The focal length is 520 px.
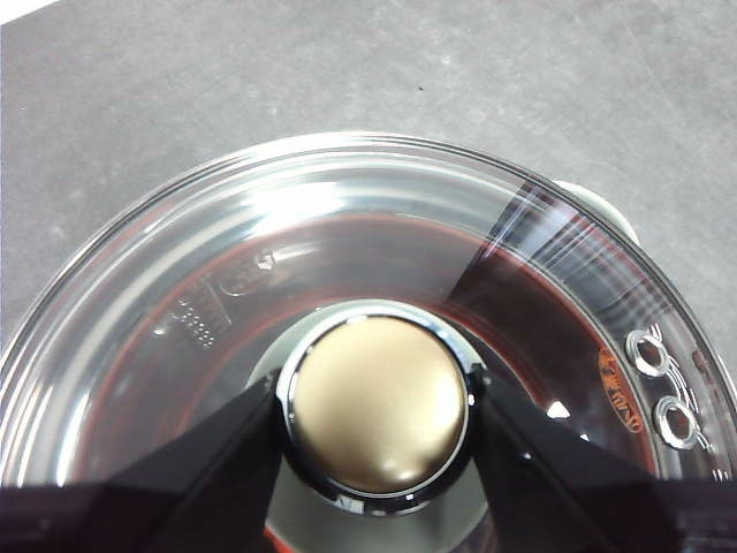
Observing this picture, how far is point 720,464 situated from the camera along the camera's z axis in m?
0.156

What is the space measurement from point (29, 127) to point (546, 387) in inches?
17.30

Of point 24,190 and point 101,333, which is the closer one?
point 101,333

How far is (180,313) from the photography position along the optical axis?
0.172 m

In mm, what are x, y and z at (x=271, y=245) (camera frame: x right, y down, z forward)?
(-37, -11, 181)

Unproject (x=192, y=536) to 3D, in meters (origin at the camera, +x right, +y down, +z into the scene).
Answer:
(-0.027, 0.038, 0.076)

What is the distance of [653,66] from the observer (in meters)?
0.463

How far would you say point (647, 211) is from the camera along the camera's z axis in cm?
39.4

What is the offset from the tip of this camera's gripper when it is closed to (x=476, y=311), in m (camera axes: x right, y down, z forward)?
(0.036, -0.014, 0.055)

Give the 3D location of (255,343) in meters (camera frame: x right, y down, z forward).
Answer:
(-0.042, 0.023, 0.179)

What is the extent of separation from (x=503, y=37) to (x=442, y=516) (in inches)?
18.20

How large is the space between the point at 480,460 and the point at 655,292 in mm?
98

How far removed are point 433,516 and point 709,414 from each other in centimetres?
9.9

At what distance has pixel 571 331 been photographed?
0.579 ft

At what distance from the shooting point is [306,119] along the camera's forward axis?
16.68 inches

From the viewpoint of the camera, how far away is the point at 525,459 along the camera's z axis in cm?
8.9

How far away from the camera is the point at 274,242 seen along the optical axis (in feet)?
0.594

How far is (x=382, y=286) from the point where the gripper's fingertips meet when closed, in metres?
0.060

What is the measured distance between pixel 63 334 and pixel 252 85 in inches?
13.13

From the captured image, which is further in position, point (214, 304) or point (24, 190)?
point (24, 190)

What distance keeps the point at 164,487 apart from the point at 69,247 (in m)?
0.352

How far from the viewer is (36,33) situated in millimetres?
463

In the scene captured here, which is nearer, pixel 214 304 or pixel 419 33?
pixel 214 304

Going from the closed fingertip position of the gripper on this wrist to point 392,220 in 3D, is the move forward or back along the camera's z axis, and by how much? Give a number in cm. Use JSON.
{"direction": "forward", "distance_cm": 5.2}

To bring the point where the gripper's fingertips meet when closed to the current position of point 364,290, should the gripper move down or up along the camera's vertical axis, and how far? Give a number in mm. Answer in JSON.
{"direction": "up", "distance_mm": 22}

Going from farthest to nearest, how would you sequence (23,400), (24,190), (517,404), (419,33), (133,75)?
(419,33) > (133,75) > (24,190) > (23,400) > (517,404)

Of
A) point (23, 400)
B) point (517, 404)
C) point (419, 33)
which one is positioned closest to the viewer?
point (517, 404)
